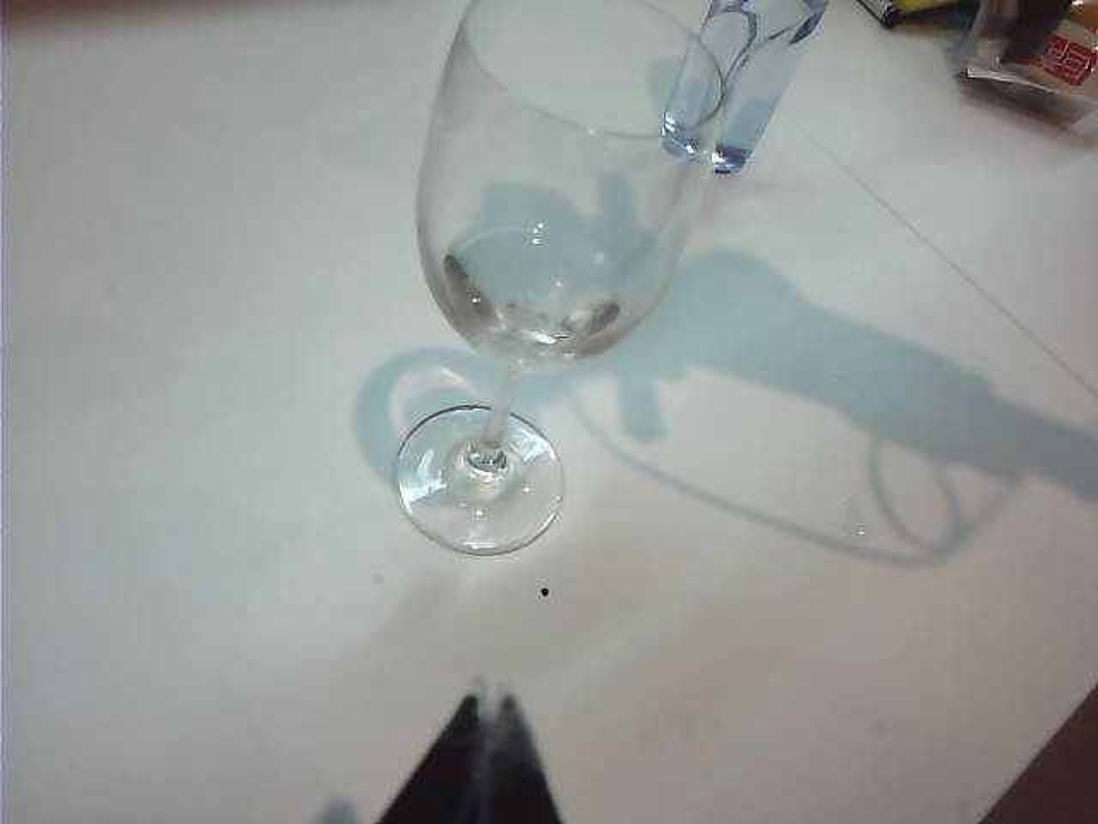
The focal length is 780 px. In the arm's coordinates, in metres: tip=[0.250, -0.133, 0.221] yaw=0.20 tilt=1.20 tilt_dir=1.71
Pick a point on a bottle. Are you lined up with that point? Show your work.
Bottle: pixel (752, 35)
Where the gripper would land, going straight down: below the image
Gap right in the image ~ 0.125 m
Gap up in the image ~ 0.416 m
Image right, in the arm's axes = (cos(yaw), sin(yaw)) = (cos(0.20), sin(0.20)) = (0.980, 0.199)
Image up, in the arm's axes = (-sin(yaw), cos(yaw)) = (-0.199, 0.980)
Move = gap right * image right + gap up * image up = 0.125 * (0.980, 0.199) + 0.416 * (-0.199, 0.980) = (0.040, 0.433) m
New position = tip + move = (0.250, -0.133) + (0.040, 0.433) = (0.290, 0.300) m
Distance to move = sqrt(0.040**2 + 0.433**2) = 0.435 m
Lined up (within 0.02 m)? 0.435 >= 0.02, so no
